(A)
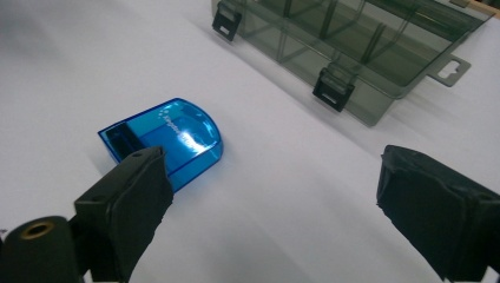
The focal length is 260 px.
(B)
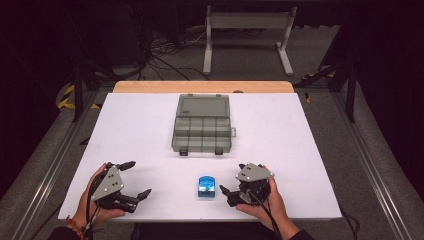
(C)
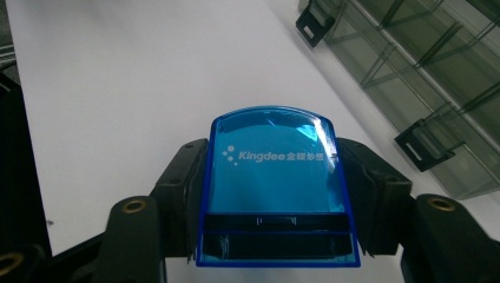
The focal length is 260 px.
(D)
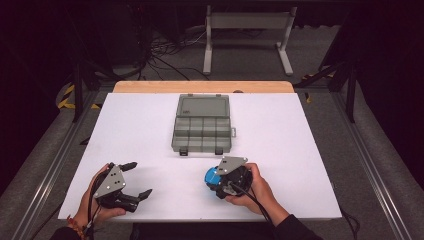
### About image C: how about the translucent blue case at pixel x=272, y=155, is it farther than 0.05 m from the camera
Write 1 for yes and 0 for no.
1

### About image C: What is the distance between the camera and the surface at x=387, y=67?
About 0.163 m.

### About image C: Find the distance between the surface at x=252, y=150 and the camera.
About 0.090 m.

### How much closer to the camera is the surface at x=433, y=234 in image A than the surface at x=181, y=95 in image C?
0.105 m.

